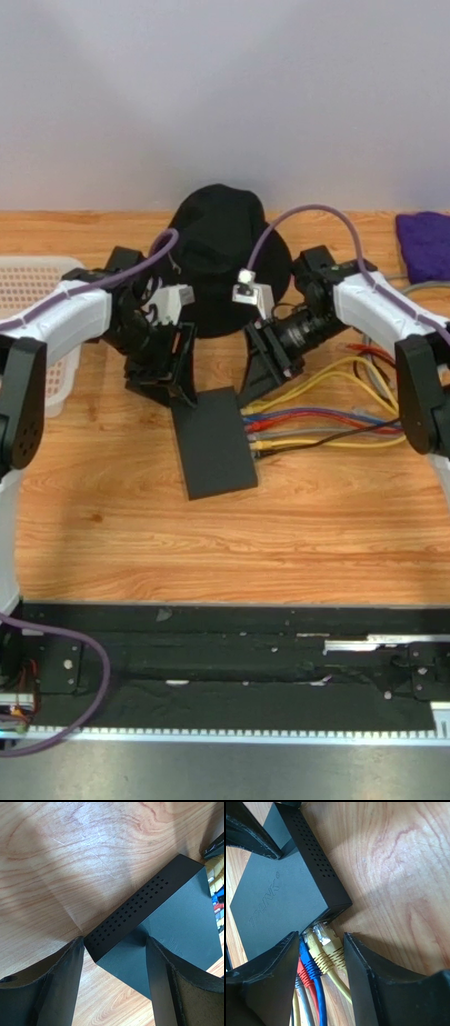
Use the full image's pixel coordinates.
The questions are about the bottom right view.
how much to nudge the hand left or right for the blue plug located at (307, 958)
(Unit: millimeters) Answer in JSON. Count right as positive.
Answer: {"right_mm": -12}
